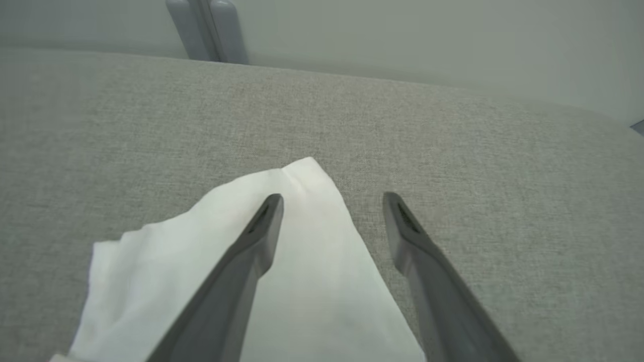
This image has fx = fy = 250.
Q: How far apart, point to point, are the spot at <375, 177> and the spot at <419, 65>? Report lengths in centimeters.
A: around 35.0 cm
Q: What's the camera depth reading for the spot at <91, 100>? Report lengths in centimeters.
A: around 15.7 cm
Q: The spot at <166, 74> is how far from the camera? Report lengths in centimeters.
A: around 17.8 cm
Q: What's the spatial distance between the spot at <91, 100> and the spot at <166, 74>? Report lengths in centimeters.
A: around 5.0 cm
